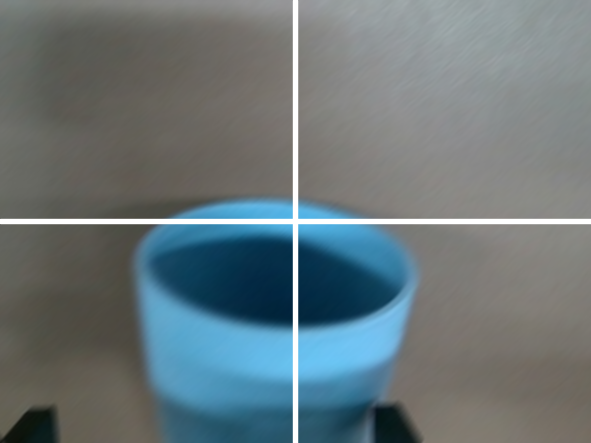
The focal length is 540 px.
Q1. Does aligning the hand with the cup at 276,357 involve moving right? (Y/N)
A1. Y.

